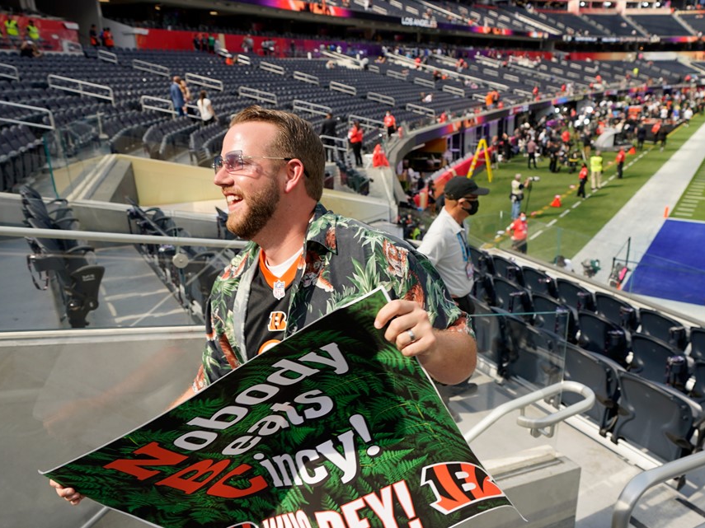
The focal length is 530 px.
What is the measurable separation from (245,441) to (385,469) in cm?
35

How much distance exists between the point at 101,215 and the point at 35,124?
452 centimetres

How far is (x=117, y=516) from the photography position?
9.37 ft

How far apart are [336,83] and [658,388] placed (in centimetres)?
2497

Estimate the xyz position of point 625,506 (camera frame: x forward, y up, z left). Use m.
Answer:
(1.71, -0.81, -0.91)

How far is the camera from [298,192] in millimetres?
1607

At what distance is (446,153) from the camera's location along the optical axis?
2623 centimetres

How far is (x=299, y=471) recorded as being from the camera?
4.53 feet

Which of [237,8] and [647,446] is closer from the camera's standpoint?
[647,446]

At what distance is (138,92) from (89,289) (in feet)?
47.1

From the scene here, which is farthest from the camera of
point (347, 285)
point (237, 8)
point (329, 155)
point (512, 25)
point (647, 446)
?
point (512, 25)

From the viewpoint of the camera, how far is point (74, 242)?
374cm

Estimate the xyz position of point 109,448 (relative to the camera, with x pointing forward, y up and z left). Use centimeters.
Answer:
(131, -44, 57)

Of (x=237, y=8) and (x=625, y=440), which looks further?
(x=237, y=8)

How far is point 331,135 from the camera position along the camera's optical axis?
14.9 meters

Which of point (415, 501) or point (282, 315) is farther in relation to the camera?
point (282, 315)

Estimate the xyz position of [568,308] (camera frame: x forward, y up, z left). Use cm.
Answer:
(790, -68, -330)

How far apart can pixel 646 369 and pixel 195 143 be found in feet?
33.0

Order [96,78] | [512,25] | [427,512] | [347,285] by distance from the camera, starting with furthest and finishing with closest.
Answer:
[512,25] → [96,78] → [347,285] → [427,512]

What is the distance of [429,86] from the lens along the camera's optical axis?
34.2m

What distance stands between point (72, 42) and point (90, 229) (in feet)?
68.4

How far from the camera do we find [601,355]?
6.53 m

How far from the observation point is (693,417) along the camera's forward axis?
14.4 feet
